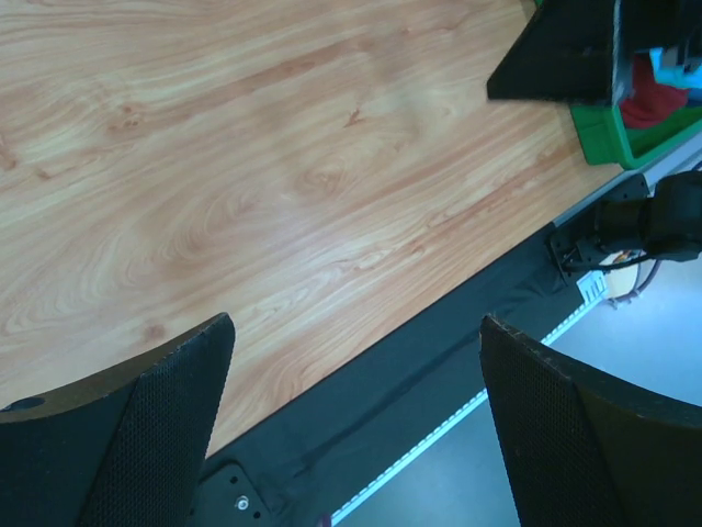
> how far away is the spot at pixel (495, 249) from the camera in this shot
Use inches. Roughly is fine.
19 inches
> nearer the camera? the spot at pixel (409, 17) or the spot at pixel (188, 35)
the spot at pixel (188, 35)
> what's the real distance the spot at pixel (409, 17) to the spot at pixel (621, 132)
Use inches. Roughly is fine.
11 inches
